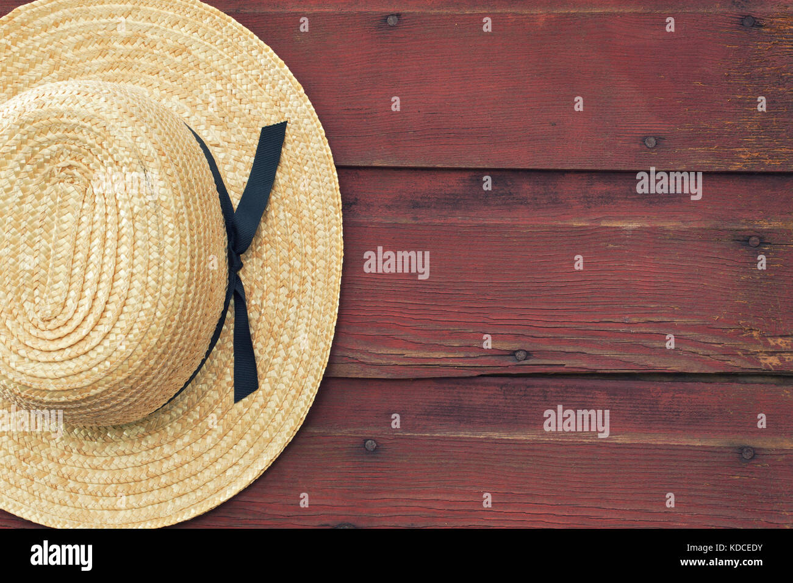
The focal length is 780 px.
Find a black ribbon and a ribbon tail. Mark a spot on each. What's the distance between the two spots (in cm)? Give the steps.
Black ribbon: at (238, 245), depth ≈ 50.6 cm
Ribbon tail: at (258, 185), depth ≈ 51.2 cm
Difference in the image plane ≈ 4.1 cm
Depth difference = 51.2 - 50.6 = 0.6 cm
Straight-line distance = √(difference in the image plane² + depth difference²) = √(4.1² + 0.6²) = 4.1 cm
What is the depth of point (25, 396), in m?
0.455
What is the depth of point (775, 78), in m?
0.532
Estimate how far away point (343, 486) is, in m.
0.546
